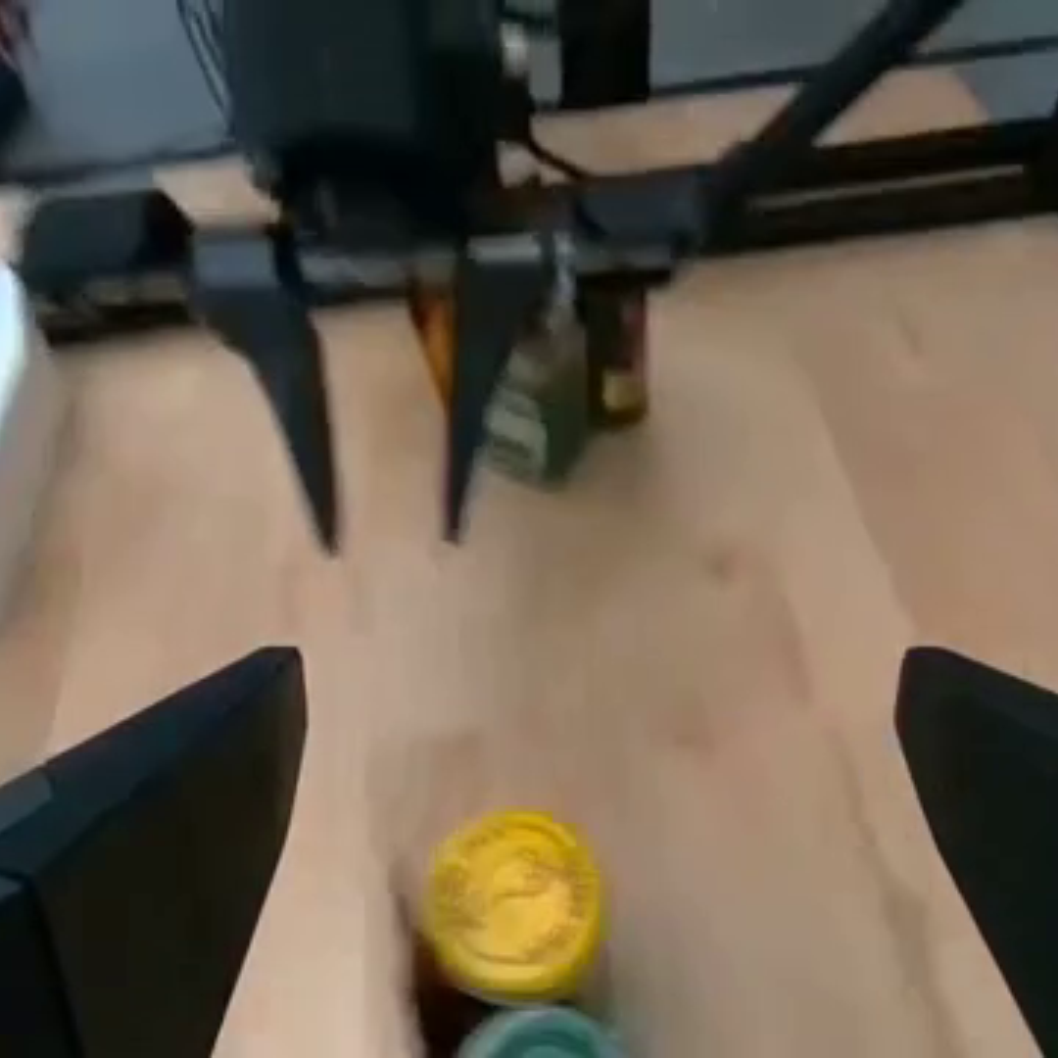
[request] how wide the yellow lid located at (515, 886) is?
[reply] 45 mm
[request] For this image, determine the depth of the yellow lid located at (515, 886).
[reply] 248 mm
